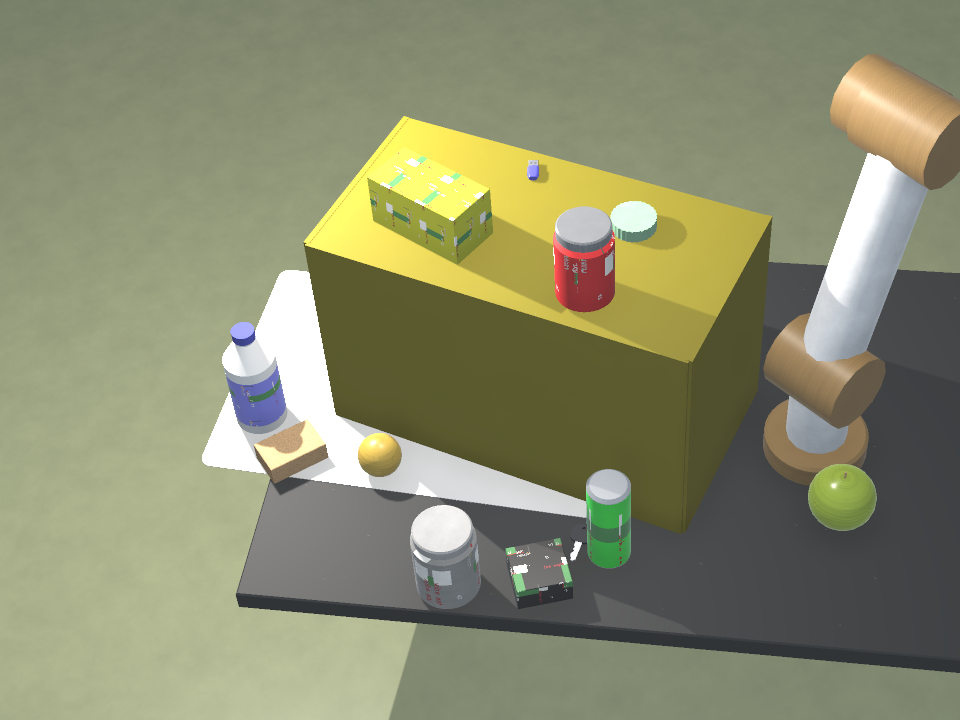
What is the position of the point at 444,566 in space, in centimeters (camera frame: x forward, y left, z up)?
(199.7, 4.1, -24.0)

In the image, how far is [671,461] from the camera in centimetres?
202.9

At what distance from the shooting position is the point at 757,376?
2.245 metres

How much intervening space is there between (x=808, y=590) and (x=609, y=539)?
9.71 inches

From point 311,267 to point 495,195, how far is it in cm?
24.1

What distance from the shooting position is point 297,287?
246.1cm

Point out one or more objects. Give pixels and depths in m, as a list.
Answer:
- jar (445,557): 1.990 m
- can (608,518): 2.016 m

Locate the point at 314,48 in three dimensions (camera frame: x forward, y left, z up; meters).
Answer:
(3.982, 0.384, 0.722)

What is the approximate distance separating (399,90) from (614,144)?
1.705ft

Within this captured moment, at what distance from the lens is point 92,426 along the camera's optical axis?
126.83 inches

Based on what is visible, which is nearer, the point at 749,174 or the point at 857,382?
the point at 857,382

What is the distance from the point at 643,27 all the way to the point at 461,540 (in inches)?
87.79

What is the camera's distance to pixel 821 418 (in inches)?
82.77

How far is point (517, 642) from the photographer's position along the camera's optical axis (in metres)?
2.837

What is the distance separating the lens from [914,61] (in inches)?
150.17

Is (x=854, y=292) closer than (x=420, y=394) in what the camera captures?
Yes

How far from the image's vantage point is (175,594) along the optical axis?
2946mm

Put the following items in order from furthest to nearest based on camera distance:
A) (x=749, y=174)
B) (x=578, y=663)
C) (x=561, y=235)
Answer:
(x=749, y=174), (x=578, y=663), (x=561, y=235)
